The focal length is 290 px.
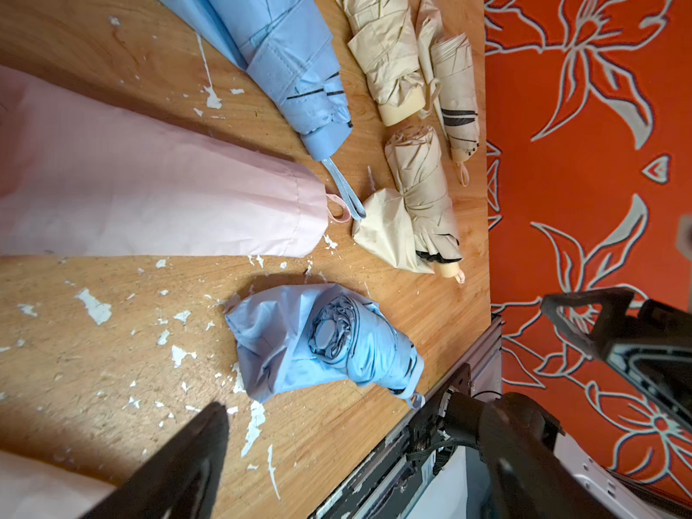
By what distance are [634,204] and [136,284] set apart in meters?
0.73

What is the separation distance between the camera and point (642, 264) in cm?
51.0

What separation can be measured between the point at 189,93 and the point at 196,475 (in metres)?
0.20

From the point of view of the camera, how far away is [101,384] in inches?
6.57

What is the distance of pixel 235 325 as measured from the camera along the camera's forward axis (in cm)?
20.6

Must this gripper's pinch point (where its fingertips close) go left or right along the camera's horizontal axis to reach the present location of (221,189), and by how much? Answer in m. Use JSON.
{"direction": "left", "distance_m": 0.072}

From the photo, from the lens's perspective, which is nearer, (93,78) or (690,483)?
(93,78)

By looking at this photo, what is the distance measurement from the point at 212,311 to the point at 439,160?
0.848ft

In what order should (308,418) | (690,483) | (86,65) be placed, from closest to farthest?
(86,65)
(308,418)
(690,483)

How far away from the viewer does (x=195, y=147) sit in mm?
155

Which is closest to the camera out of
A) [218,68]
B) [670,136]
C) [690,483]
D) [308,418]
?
[218,68]

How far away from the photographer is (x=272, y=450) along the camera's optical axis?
25.0cm

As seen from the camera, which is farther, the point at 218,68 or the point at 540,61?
the point at 540,61

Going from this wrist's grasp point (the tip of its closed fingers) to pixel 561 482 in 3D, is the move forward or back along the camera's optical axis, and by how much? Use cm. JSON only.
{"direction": "back", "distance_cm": 3.3}

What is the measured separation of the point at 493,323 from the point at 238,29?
0.69 m

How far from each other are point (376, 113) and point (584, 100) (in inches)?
18.68

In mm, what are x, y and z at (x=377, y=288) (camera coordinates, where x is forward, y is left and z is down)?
(343, -38, 32)

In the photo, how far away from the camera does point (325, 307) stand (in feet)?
0.85

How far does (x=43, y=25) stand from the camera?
0.466 feet

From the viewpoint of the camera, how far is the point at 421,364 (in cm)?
35.1

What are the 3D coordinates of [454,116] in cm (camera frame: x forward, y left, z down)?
(41.3, -15.7, -19.3)

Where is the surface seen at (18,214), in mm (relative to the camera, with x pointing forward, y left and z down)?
(113, 124, -16)

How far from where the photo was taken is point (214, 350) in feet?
0.69

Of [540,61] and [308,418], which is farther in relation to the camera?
[540,61]

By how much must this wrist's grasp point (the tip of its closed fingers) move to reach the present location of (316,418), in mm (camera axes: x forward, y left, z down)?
(187, 30, 94)

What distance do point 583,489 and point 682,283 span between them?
2.190ft

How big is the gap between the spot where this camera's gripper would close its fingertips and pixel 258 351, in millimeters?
126
